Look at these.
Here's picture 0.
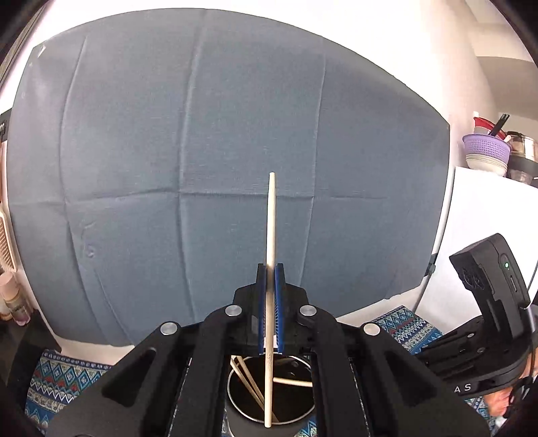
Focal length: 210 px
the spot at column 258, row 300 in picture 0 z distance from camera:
87 mm.
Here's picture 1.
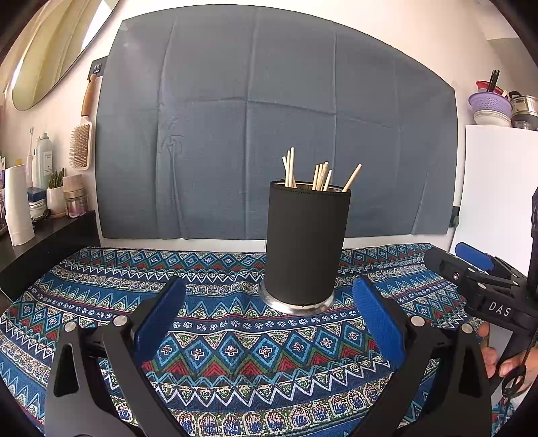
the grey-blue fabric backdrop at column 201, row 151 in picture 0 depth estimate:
255 mm.
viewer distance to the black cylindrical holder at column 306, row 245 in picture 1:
234 mm.
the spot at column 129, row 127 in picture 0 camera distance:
210 mm.
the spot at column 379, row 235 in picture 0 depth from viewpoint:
428 mm.
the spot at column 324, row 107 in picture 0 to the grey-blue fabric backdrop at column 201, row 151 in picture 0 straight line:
210 mm.
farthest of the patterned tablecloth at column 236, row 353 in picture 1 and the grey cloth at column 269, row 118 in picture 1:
The grey cloth.
